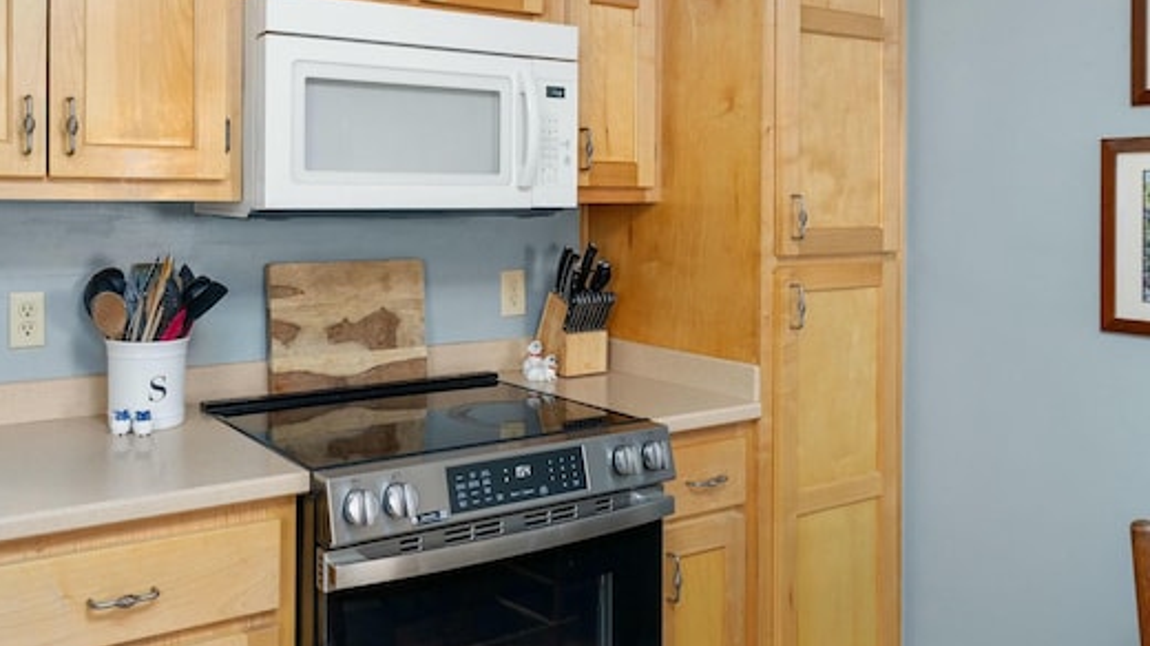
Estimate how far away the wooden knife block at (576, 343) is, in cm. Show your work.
Opposite edges: (561, 295), (561, 377)
True size ~ 20.4 cm
Size in pixels = 377 - 295 = 82 px
Focal length ~ 1050 px
Depth = focal length * true size / size in pixels = 1050 * 20.4 / 82 = 261.2 cm
